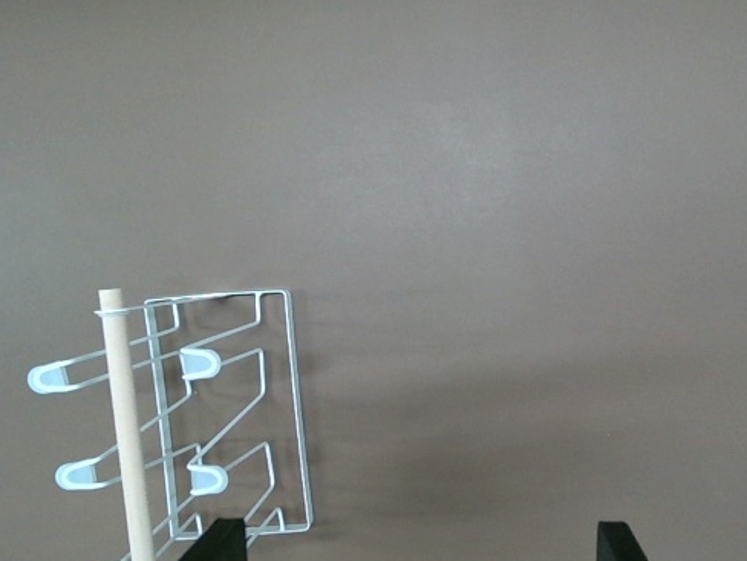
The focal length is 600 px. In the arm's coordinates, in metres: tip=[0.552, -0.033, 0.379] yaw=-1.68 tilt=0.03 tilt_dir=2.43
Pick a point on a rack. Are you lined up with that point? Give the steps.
Rack: pixel (230, 408)
Where the gripper would land: (459, 327)
Gap right in the picture ≈ -0.210 m
Gap up in the picture ≈ -0.070 m
Picture right, in the arm's axes = (cos(yaw), sin(yaw)) = (cos(-1.68), sin(-1.68)) = (-0.109, -0.994)
Picture up, in the arm's axes = (-sin(yaw), cos(yaw)) = (0.994, -0.109)
Move = gap right × picture right + gap up × picture up = -0.210 × (-0.109, -0.994) + (-0.070) × (0.994, -0.109) = (-0.047, 0.216) m
New position = tip + move = (0.552, -0.033) + (-0.047, 0.216) = (0.505, 0.183) m
Distance to move = √((-0.047)² + 0.216²) = 0.221 m
Lined up (within 0.02 m)? 0.221 ≥ 0.02, so no
